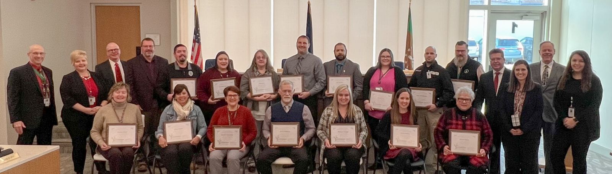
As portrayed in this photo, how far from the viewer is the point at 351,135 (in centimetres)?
427

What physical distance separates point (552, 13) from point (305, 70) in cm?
518

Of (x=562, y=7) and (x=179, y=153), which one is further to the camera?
(x=562, y=7)

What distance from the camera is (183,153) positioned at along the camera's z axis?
4.30 m

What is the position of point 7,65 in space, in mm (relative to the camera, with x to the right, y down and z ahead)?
(-4232, -304, 6066)

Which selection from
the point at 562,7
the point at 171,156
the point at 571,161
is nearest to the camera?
the point at 171,156

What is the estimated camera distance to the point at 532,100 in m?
4.19

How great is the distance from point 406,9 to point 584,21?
111 inches

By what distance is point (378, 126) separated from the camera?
4.45m

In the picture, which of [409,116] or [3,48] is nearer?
[409,116]

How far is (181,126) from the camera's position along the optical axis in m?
4.36

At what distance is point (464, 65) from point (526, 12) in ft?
12.0

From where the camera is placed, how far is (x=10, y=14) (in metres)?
6.11

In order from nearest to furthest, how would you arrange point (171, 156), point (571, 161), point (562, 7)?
1. point (171, 156)
2. point (571, 161)
3. point (562, 7)

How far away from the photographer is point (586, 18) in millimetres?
6742

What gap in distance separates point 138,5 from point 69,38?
128 centimetres

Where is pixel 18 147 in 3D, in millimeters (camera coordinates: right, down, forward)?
(-2447, 514, 3639)

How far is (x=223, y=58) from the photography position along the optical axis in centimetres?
486

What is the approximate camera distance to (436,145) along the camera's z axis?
14.0 ft

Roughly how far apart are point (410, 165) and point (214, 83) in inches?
89.6

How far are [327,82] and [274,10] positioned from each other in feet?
10.8

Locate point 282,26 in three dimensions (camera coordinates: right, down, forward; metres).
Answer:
(-0.44, -1.11, 7.85)

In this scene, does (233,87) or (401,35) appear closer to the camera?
(233,87)
